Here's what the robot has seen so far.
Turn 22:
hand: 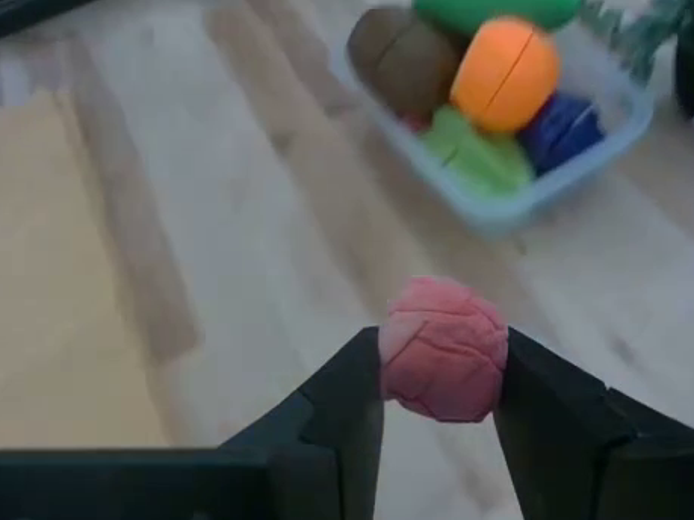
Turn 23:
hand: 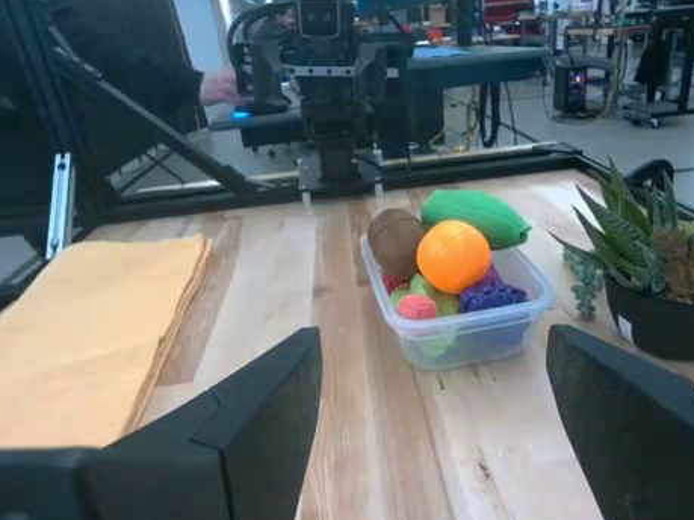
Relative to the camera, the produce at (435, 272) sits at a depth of 34.8cm.
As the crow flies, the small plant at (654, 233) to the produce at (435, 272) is 14.1cm.
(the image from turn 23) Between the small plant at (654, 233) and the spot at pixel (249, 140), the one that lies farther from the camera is the spot at pixel (249, 140).
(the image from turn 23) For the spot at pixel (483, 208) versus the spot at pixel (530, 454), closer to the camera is the spot at pixel (530, 454).
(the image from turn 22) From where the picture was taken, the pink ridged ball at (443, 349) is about 8.9cm away.
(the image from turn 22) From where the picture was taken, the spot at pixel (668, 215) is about 26.4cm away.
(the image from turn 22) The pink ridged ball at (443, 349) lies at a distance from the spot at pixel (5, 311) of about 31.0cm.
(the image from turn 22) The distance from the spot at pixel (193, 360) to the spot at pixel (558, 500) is 24.0cm.
